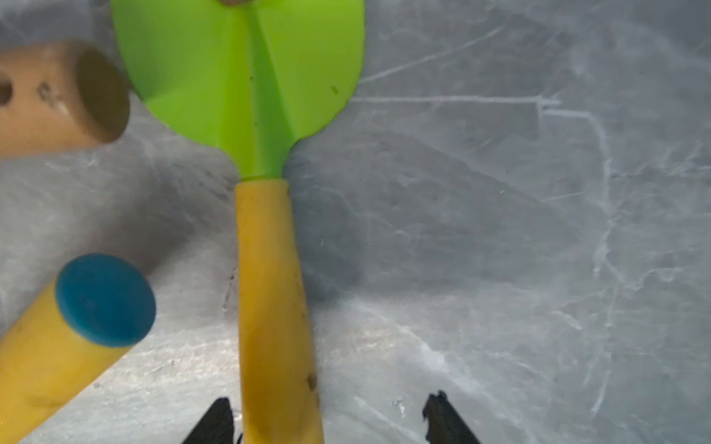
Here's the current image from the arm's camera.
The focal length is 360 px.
1. What is the distance between the green hand trowel at (234, 66) and point (589, 136), measured point to point?
130 millimetres
2. Of point (111, 107) and the green hand trowel at (234, 66), which has the smaller depth?
point (111, 107)
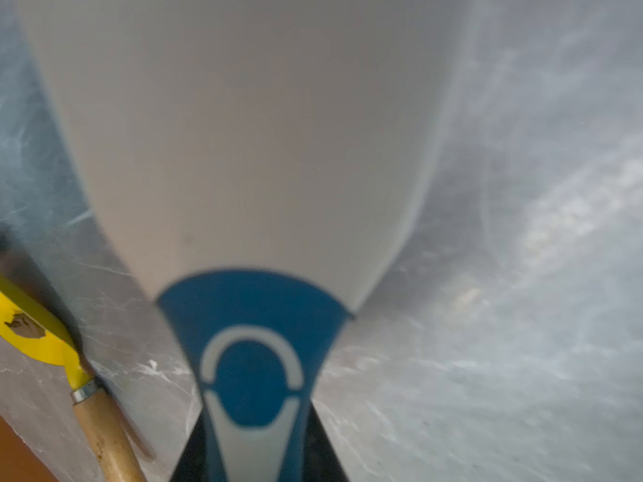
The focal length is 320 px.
3. What is the distance between point (621, 325) and point (127, 401), measured point to point?
251 millimetres
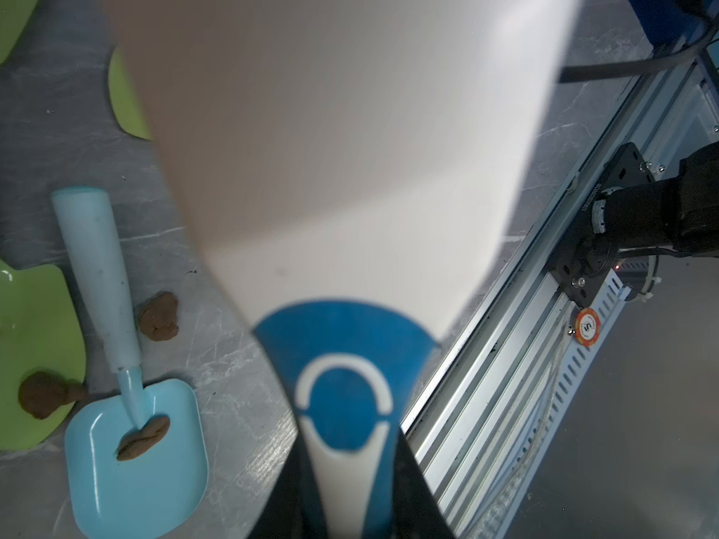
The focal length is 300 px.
4. What is the distance between the blue trowel at (151, 490) and point (574, 342), measured point to point?
406 millimetres
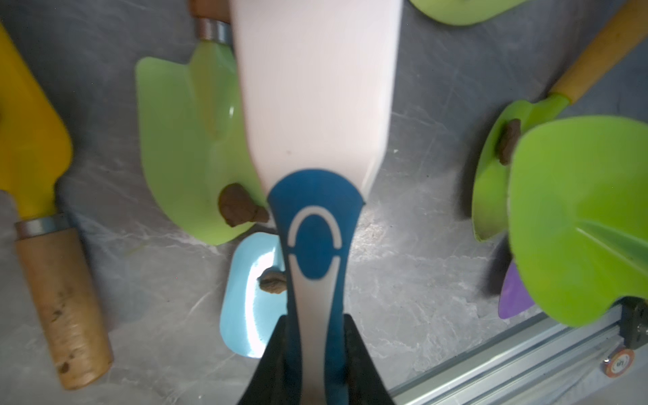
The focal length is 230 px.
5. What is the distance between point (48, 356) and the light-blue blade at (246, 309), measured point to point?
129 millimetres
